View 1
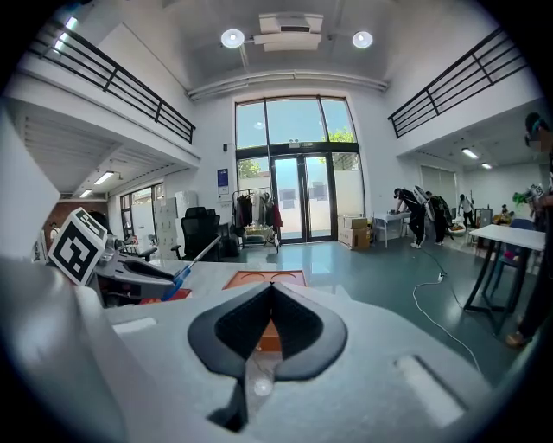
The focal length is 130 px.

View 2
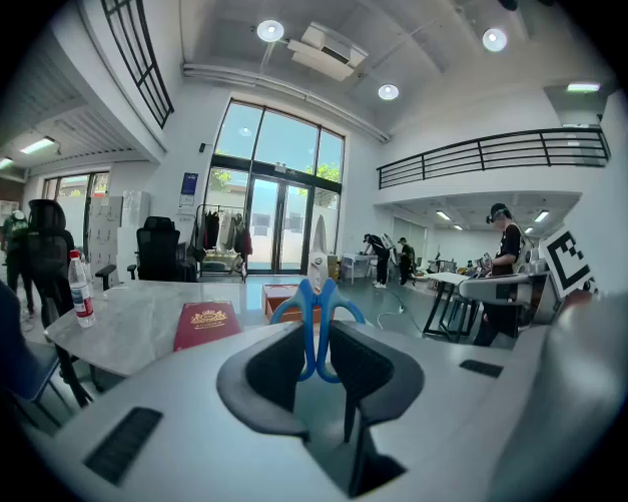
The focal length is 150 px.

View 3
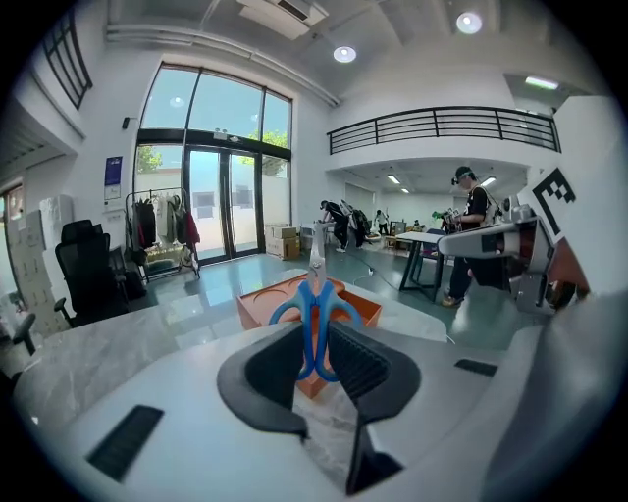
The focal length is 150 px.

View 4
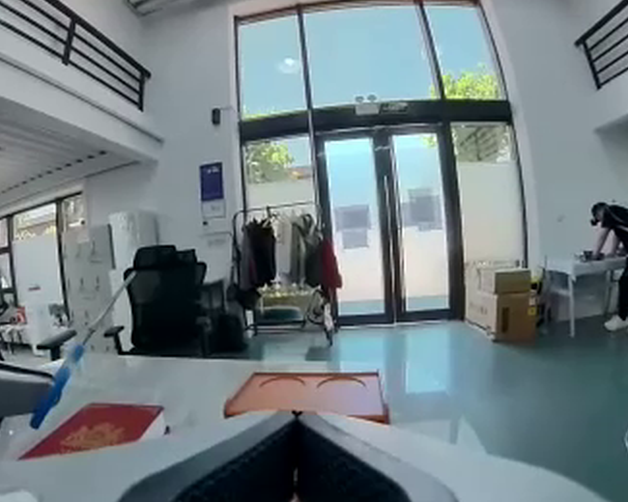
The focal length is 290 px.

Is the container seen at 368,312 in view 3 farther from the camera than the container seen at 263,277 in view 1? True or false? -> False
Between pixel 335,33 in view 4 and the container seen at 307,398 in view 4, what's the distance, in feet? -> About 14.2 ft
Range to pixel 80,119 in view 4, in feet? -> About 7.2 ft
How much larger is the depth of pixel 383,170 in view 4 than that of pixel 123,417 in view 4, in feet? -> About 9.7 ft
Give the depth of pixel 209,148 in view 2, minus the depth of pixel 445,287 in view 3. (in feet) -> 2.3 ft
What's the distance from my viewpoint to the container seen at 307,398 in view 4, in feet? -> About 1.4 ft
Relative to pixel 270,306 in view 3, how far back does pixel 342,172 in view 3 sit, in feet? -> About 14.9 ft
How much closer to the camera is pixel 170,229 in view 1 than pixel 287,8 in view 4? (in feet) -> 1.9 ft
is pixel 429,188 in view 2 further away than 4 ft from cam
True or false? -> True
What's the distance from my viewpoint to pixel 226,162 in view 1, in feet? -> About 10.1 ft
